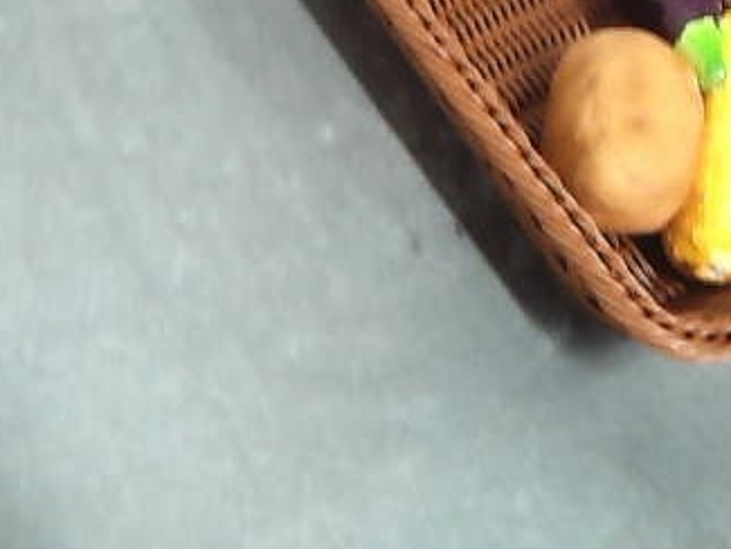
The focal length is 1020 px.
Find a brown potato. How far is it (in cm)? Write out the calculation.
Location: (626, 97)
Edge pixels: (607, 228), (640, 30)
Apparent size = √((640 − 607)² + (228 − 30)²) = 201 px
Actual size ≈ 7.7 cm
Distance from the camera = focal length × actual size / apparent size = 1020 × 7.7 / 201 = 39.1 cm
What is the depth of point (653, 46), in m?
0.384
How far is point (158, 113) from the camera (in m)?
0.421
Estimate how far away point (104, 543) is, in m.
0.336
